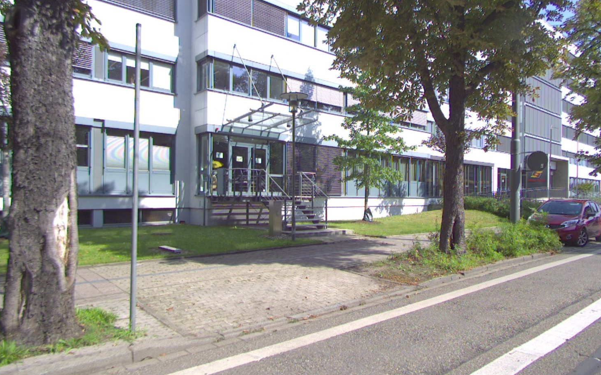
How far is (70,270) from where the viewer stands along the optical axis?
24.5ft

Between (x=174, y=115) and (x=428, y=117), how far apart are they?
2004 centimetres

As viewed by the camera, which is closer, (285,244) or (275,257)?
(275,257)

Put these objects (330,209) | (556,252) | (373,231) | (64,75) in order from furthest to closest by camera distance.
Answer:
(330,209) > (373,231) > (556,252) > (64,75)

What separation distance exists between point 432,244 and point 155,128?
12.3 m

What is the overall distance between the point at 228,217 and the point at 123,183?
4.42 metres

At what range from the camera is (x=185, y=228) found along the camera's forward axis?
15.1 m

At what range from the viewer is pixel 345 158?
1889 centimetres

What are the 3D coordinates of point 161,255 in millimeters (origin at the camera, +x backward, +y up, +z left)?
(-9169, -1487, 3146)

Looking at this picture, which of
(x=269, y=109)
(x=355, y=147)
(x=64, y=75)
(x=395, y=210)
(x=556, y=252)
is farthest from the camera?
(x=395, y=210)

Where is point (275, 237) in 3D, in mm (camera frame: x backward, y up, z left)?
(-12732, -1505, 786)

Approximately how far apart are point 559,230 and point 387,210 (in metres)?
12.1

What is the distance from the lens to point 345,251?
10458mm

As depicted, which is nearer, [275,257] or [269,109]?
[275,257]

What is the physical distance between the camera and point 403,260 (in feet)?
29.4

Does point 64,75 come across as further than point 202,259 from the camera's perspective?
No

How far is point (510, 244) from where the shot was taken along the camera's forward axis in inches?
400

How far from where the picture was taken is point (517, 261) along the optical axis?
961 cm

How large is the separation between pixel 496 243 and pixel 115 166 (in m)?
13.9

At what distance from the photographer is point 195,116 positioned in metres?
17.6

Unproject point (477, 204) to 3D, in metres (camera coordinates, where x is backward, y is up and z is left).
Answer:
(-24.74, -1.01, -10.74)

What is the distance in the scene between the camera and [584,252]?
1096 cm

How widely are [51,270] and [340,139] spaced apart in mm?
13489
